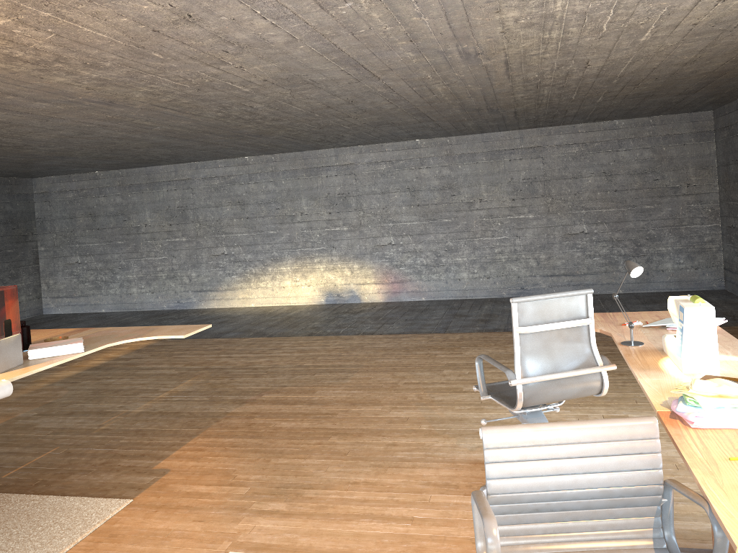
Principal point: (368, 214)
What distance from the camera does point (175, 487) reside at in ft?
11.8

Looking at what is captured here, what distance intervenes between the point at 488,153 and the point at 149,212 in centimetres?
611

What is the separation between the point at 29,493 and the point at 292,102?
12.1 feet

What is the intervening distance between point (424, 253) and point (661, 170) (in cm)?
375

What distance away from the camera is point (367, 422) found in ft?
14.5

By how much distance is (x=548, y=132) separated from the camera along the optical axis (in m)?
9.74

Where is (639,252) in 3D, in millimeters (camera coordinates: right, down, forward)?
(4031, 561, 9475)

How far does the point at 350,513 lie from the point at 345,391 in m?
2.10

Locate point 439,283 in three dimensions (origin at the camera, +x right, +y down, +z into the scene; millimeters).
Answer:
(1141, 1103, 10222)

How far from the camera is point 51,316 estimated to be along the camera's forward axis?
11.7m

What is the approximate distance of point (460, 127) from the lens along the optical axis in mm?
8974

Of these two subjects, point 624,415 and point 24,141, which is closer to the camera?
point 624,415

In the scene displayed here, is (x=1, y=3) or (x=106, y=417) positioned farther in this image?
(x=106, y=417)

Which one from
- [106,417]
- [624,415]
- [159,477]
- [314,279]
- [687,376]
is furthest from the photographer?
[314,279]

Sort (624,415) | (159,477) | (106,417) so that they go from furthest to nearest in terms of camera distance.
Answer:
(106,417), (624,415), (159,477)

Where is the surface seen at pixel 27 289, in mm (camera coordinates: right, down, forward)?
(-6321, 1389, 11759)

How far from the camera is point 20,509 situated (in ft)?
11.2

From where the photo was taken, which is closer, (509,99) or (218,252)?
(509,99)

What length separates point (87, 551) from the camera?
9.66 feet

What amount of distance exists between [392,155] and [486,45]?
6119 mm

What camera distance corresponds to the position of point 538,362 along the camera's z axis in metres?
3.04

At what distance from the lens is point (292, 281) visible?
10.8 meters

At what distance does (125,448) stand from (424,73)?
3.47 metres
